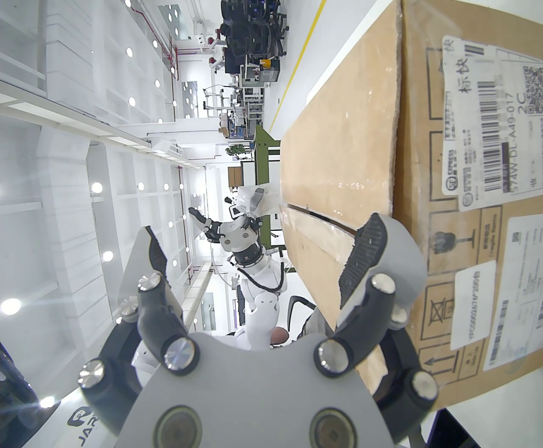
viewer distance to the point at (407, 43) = 7.8 centimeters
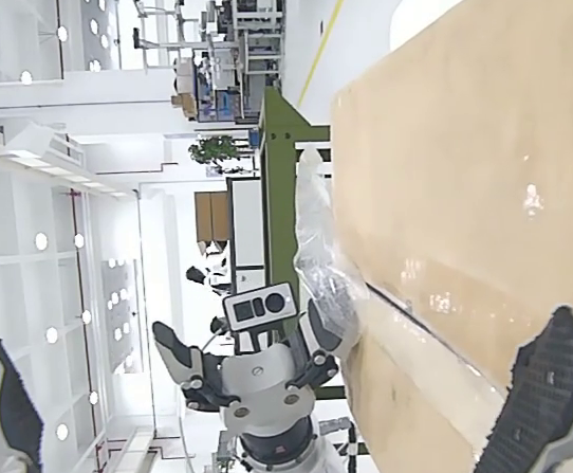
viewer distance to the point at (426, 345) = 18.8 centimeters
